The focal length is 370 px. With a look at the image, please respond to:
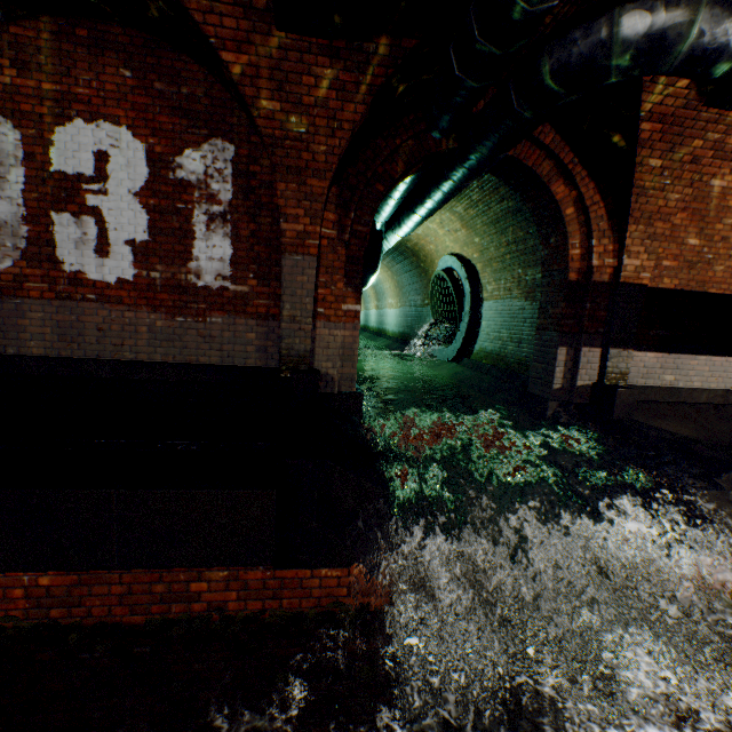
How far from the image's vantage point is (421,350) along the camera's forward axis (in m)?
15.2

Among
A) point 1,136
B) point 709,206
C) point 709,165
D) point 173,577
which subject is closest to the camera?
point 173,577

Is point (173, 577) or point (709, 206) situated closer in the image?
point (173, 577)

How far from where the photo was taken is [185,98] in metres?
4.61

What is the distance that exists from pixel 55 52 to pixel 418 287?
13.2m

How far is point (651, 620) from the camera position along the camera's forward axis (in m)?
3.93

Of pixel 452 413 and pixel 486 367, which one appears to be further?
pixel 486 367

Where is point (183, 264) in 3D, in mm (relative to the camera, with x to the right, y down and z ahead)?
(-2430, -1348, 4875)

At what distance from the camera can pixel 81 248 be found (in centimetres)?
468

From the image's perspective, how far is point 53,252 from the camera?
4645 millimetres

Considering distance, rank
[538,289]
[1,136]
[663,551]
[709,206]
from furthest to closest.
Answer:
[538,289]
[709,206]
[1,136]
[663,551]

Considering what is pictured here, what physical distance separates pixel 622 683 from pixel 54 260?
8.33 m

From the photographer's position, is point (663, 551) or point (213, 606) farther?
point (663, 551)

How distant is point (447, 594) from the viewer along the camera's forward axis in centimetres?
376

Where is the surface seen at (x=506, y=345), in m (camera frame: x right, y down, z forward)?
(3.35, -0.48, 8.74)

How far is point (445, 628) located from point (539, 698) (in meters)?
1.52

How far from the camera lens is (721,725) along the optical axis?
14.1ft

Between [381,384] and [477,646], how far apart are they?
616cm

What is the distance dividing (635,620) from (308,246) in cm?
541

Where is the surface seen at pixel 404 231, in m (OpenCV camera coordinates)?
(0.96, -3.38, 9.20)

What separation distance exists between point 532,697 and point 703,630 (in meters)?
2.03

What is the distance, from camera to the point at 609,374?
18.9 feet

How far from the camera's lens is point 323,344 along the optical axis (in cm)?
517
